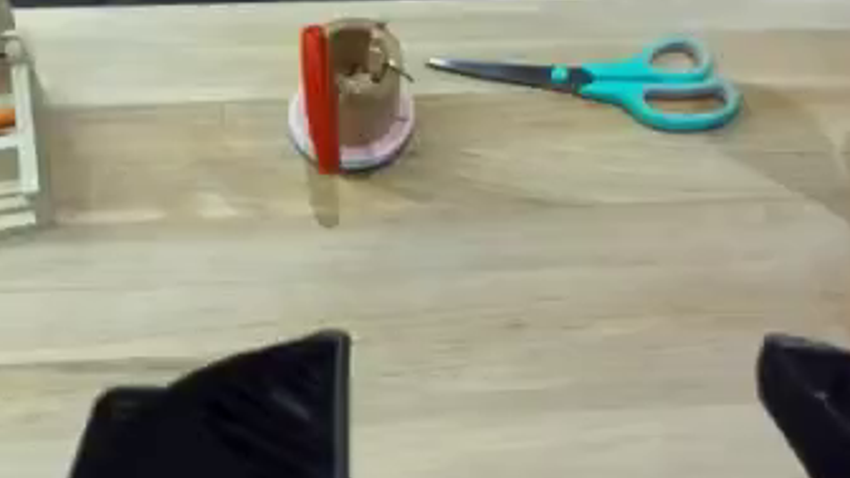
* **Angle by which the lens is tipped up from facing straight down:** 31 degrees
